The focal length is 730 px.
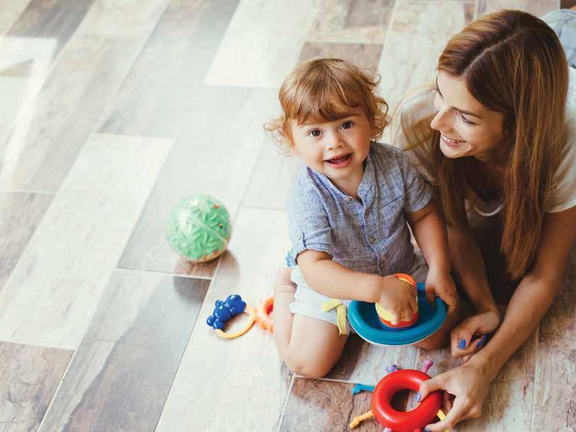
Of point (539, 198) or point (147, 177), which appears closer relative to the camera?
point (539, 198)

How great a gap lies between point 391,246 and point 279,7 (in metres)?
1.25

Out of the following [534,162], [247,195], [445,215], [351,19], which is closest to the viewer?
[534,162]

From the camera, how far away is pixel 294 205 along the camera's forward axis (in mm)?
1354

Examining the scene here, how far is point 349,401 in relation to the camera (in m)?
1.42

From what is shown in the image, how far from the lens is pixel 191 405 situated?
4.78 ft

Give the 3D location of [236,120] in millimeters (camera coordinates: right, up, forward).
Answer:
(-144, 267, 2039)

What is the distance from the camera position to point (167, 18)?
2.43 meters

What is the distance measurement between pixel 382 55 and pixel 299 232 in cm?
98

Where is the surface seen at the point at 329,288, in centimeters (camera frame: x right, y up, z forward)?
(7, -13, 132)

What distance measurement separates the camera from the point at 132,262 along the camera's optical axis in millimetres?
1732

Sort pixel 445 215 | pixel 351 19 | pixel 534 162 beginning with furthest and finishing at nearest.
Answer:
pixel 351 19 → pixel 445 215 → pixel 534 162

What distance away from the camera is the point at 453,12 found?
2231 millimetres

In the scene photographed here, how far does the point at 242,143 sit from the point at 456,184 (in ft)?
2.27

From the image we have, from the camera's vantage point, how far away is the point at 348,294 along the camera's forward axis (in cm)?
131

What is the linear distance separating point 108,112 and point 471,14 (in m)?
1.12

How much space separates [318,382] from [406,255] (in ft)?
1.01

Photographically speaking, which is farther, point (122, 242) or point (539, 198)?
point (122, 242)

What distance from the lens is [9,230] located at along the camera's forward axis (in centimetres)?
186

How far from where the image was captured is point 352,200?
4.41ft

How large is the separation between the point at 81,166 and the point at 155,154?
208 millimetres

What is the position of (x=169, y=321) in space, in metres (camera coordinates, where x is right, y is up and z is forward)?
(-0.26, -0.23, 1.60)
